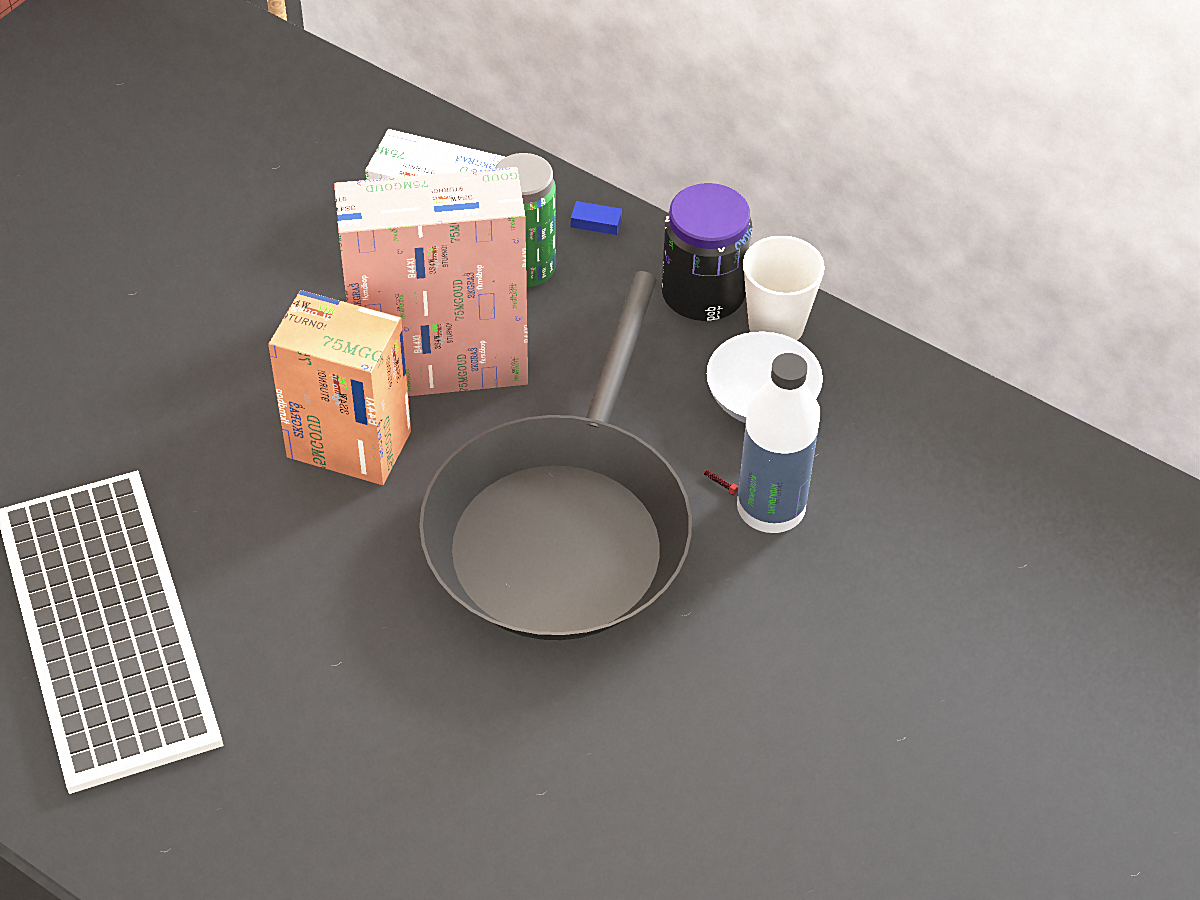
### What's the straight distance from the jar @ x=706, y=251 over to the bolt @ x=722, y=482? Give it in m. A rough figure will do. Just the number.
0.2

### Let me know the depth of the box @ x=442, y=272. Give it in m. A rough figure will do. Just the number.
1.9

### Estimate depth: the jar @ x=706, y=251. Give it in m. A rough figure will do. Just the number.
2.0

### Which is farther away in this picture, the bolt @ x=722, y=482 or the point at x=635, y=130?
point at x=635, y=130

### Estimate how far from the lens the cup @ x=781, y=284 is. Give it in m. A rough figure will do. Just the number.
2.1

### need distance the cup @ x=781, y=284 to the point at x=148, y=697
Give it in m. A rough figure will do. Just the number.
0.7

